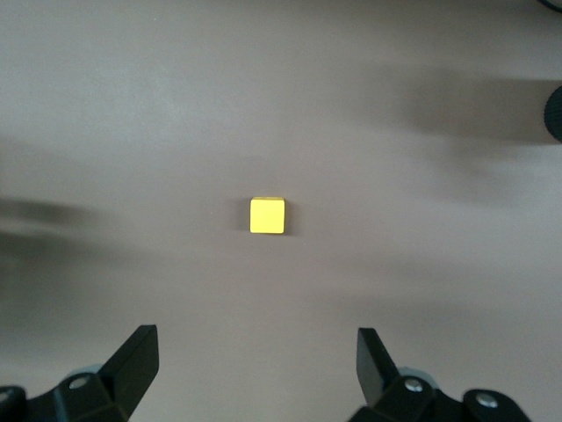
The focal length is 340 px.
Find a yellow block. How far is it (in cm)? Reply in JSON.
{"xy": [266, 215], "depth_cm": 49.6}
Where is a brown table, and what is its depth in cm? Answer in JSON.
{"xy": [414, 221], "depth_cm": 53.9}
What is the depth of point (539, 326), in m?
0.56
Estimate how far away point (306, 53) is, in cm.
50.8
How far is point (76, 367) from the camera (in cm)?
59.3
